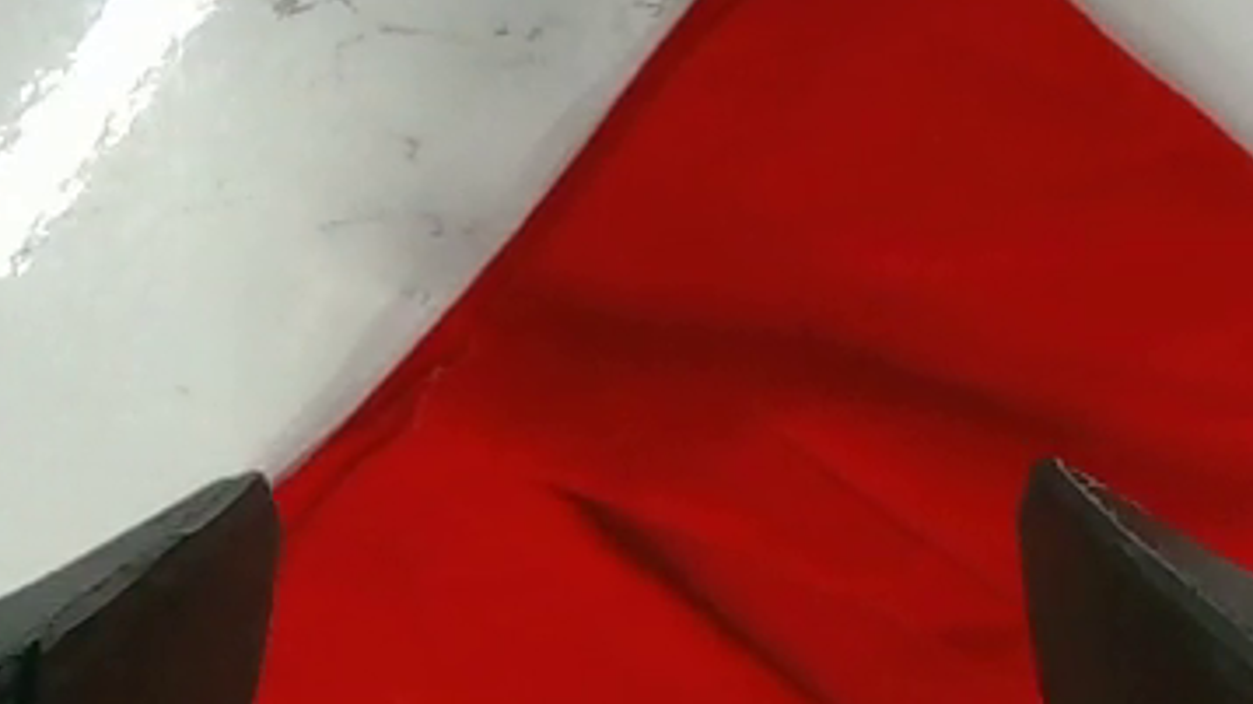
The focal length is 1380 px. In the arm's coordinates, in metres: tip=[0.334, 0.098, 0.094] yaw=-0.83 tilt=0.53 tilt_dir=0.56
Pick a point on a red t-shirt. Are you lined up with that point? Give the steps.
Red t-shirt: at (918, 649)
Going straight down, the gripper lands at: (595, 278)
Offset right in the image ≈ 0.060 m
Offset up in the image ≈ -0.078 m
Image right, in the arm's axes = (cos(yaw), sin(yaw)) = (cos(-0.83), sin(-0.83)) = (0.675, -0.738)
Image up, in the arm's axes = (-sin(yaw), cos(yaw)) = (0.738, 0.675)
Move = offset right * image right + offset up * image up = 0.060 * (0.675, -0.738) + (-0.078) * (0.738, 0.675) = (-0.017, -0.097) m
New position = tip + move = (0.334, 0.098) + (-0.017, -0.097) = (0.317, 0.001) m
Distance to move = sqrt((-0.017)^2 + (-0.097)^2) = 0.098 m
Lined up (within 0.02 m)? 0.098 >= 0.02, so no
